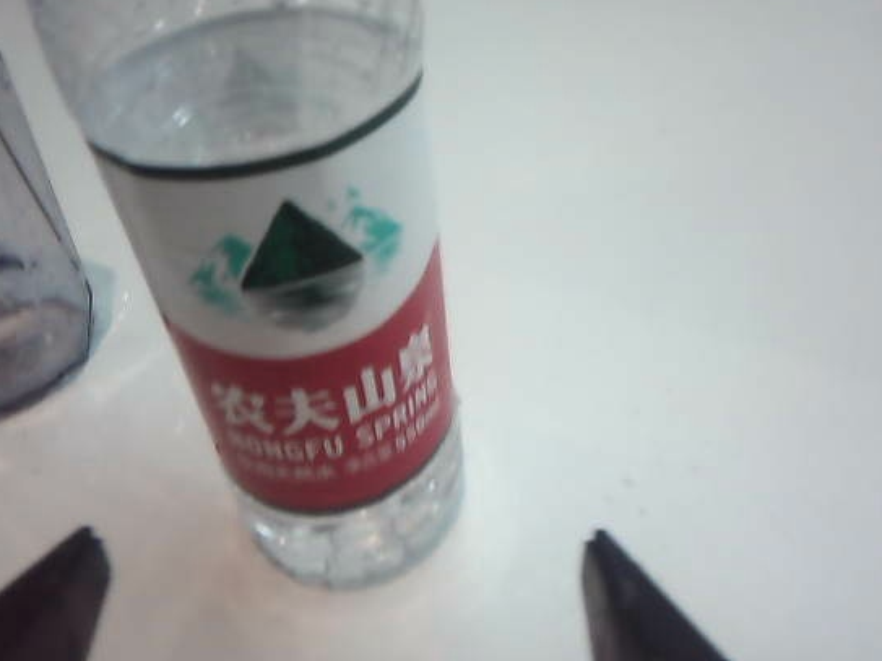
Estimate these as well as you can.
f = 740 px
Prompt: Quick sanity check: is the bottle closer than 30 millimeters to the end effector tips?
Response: No.

